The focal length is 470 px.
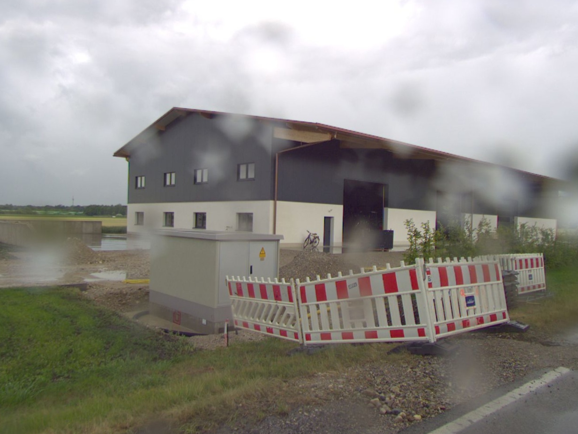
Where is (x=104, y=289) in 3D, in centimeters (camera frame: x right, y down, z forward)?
(-525, 199, 1292)

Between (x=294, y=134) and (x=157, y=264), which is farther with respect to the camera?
(x=294, y=134)

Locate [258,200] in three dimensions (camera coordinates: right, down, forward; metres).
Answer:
(-2.06, -1.11, 31.56)

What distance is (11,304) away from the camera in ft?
31.1

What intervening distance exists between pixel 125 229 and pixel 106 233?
224cm

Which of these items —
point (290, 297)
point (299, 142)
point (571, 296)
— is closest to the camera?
point (290, 297)

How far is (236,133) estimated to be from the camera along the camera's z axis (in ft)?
110

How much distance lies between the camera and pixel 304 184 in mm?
32807

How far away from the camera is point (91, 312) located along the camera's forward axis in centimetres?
933

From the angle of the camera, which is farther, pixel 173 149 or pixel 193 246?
pixel 173 149

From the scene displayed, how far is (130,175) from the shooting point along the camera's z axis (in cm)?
4609

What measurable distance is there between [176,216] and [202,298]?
30.0 m

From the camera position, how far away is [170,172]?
4029 centimetres

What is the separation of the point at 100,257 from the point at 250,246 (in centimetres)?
1164

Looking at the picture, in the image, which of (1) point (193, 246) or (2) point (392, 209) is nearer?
(1) point (193, 246)

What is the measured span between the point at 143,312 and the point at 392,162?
31.5 m

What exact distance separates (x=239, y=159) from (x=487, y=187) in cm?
3204

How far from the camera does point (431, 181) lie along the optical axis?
147ft

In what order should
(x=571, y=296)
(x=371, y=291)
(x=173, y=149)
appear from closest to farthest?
(x=371, y=291) → (x=571, y=296) → (x=173, y=149)

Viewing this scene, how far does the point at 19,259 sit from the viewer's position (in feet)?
60.0

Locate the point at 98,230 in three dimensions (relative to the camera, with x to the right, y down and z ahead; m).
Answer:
(-19.05, 1.29, 45.27)

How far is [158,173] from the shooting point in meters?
41.9

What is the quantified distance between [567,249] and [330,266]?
11863mm
